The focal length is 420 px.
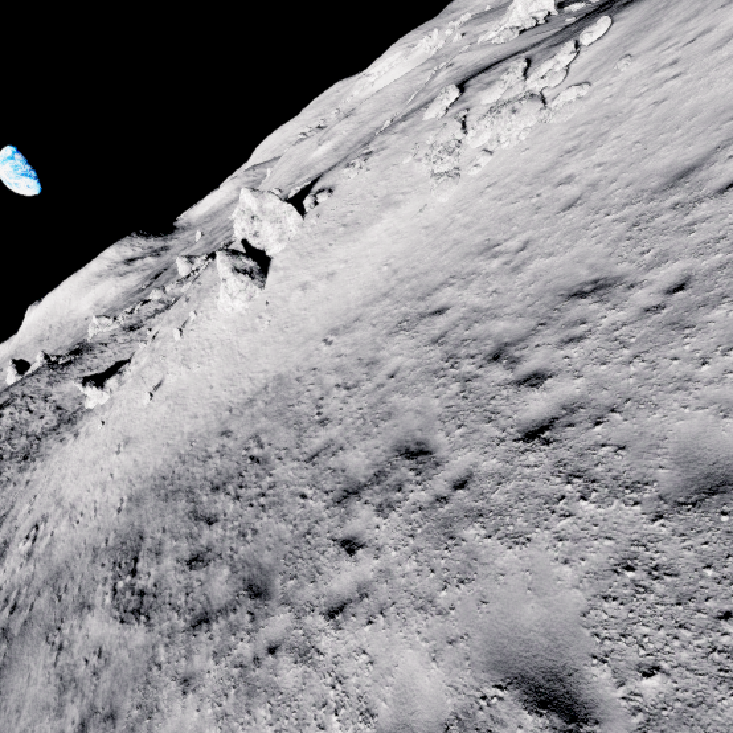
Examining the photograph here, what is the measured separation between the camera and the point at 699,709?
3323mm

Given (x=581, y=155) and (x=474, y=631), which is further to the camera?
(x=581, y=155)

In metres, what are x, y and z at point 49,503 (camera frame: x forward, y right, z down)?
(21.70, -16.09, 6.89)

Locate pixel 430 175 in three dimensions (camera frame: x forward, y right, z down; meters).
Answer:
(16.00, 2.47, -7.41)

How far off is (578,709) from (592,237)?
290 inches

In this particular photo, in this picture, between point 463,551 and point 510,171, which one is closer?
point 463,551

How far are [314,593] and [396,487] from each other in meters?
2.25

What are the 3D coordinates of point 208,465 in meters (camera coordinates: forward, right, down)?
(14.26, -5.29, 3.25)

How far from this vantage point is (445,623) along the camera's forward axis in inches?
209

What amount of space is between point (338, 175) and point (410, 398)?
17.2 meters

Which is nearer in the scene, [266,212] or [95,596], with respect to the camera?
[95,596]

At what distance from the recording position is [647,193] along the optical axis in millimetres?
7636

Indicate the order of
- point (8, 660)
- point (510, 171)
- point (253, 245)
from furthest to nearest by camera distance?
point (253, 245) > point (8, 660) > point (510, 171)

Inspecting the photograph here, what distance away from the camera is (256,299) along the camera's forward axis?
20.4 metres

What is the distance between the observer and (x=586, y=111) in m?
11.0

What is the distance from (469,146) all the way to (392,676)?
1586 cm

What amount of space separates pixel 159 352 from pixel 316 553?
20.0 m

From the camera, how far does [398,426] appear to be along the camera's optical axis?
28.8 ft

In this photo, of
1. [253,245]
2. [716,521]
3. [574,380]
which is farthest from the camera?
[253,245]

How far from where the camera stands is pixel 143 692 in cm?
877

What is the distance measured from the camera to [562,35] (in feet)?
51.0

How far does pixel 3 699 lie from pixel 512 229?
61.7ft

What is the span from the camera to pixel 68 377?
47.2 meters
